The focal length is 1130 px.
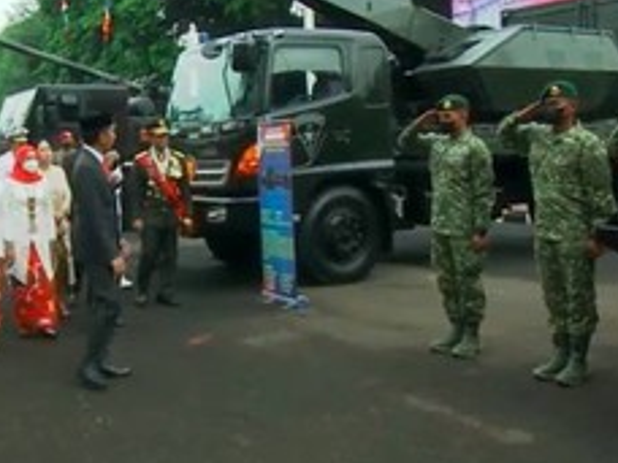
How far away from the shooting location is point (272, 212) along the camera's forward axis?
32.8 feet

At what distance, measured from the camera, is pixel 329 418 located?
6.10 m

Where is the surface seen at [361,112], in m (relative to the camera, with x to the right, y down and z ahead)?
(0.50, -1.16, 11.08)

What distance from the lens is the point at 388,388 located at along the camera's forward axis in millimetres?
6798

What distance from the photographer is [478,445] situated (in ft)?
18.3

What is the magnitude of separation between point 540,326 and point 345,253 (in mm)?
2737

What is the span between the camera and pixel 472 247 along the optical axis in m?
7.39

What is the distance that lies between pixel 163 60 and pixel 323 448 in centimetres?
2064

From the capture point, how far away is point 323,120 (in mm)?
10729

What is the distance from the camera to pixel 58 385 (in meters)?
7.01

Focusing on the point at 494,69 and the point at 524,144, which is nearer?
the point at 524,144

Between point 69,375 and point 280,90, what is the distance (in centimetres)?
420

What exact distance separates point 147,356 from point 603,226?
331 centimetres

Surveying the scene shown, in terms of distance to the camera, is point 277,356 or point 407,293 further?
point 407,293

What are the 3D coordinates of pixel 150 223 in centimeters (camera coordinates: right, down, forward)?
(-145, -7, 1031)

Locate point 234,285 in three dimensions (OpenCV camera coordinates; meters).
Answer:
(-0.76, 0.54, 11.41)

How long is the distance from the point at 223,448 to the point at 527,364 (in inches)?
103

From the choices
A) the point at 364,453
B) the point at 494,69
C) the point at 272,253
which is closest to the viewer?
the point at 364,453

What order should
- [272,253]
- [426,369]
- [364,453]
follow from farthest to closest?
[272,253], [426,369], [364,453]

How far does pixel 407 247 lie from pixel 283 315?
5.43m

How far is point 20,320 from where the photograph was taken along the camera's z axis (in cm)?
902

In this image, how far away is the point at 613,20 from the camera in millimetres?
12860

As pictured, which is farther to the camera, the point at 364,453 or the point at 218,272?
the point at 218,272
